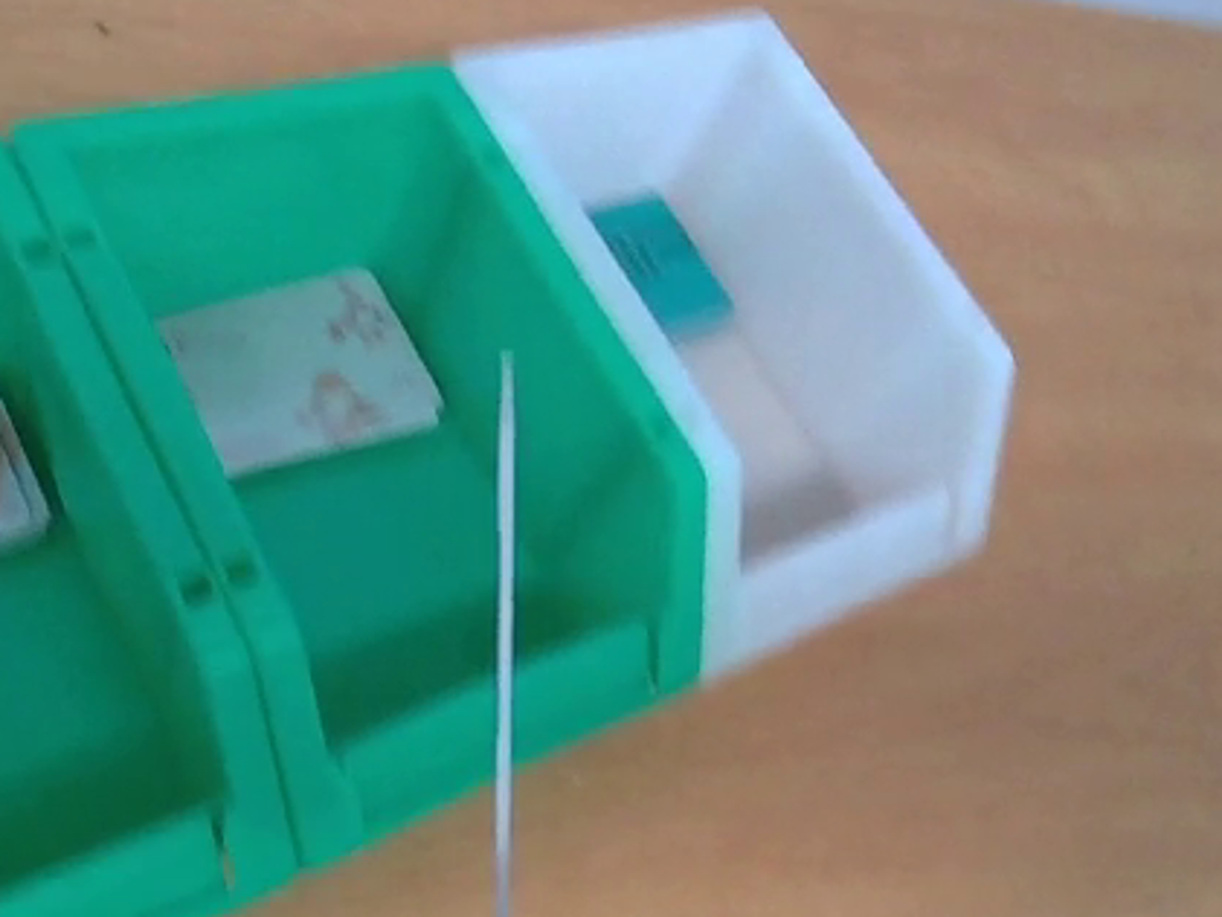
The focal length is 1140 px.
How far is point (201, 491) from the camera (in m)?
0.237
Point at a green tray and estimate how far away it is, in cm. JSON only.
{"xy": [358, 558], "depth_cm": 32.7}
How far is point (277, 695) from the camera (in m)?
0.235
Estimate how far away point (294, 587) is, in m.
0.318
